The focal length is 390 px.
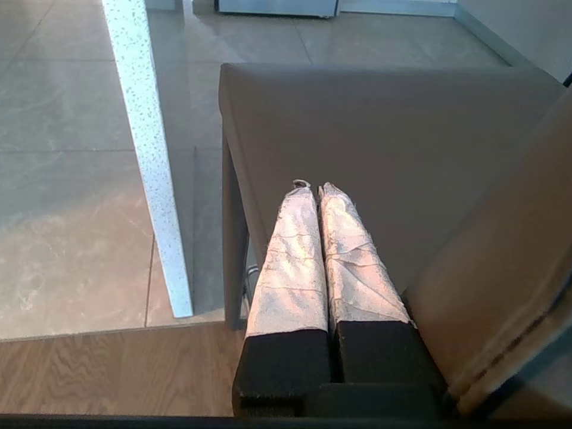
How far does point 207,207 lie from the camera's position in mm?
1078

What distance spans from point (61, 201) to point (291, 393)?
114.4cm

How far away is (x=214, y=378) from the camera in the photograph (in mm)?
761

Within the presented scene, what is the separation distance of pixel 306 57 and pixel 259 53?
0.217 m

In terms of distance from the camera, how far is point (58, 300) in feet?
2.732

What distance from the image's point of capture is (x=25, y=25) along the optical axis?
1.750 meters

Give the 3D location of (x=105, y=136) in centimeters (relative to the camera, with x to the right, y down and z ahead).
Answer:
(-58.5, -25.4, 125.3)

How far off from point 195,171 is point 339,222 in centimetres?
111.2

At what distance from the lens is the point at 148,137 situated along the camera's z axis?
496mm

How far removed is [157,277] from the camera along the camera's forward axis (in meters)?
0.904

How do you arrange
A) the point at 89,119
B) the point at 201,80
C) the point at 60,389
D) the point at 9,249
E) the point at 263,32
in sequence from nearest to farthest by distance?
the point at 60,389 → the point at 9,249 → the point at 89,119 → the point at 201,80 → the point at 263,32

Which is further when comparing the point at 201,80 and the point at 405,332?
the point at 201,80

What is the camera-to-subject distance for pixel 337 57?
183.2cm

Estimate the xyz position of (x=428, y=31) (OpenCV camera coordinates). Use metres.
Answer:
(0.793, -1.021, 2.171)

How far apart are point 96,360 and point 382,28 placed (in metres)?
2.090

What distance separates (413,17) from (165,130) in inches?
89.21

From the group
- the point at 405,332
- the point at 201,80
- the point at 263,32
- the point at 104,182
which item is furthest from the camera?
the point at 263,32

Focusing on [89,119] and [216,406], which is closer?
[216,406]

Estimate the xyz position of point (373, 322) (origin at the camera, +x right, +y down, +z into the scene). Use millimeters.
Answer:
(19, 23, 83)

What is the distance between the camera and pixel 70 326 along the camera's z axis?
79.5cm

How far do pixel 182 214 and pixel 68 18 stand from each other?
1714mm

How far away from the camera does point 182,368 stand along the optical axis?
0.766m

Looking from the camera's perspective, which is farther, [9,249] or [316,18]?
[316,18]
